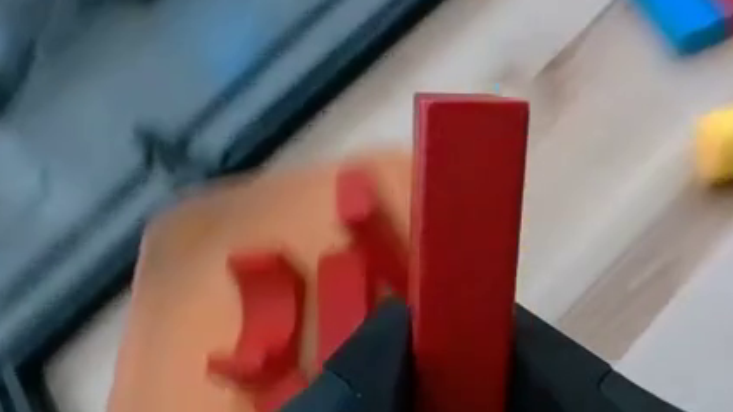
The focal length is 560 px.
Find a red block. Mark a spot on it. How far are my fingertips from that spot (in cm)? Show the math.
Where the fingertips would meet: at (448, 331), depth: about 11.0 cm
Red block: at (470, 127), depth: about 7.5 cm
Forward = object depth - fingertip depth = 7.5 - 11.0 = -3.5 cm
Right of the fingertips: about 0.0 cm
Down from the fingertips: about -3.3 cm
Distance = sqrt(forward^2 + right^2 + down^2) = sqrt((-3.5)^2 + 0.0^2 + (-3.3)^2) = 4.8 cm
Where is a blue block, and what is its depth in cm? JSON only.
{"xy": [678, 4], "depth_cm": 29.2}
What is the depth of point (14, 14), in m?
2.30
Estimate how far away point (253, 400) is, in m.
0.25
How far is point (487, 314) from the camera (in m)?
0.08
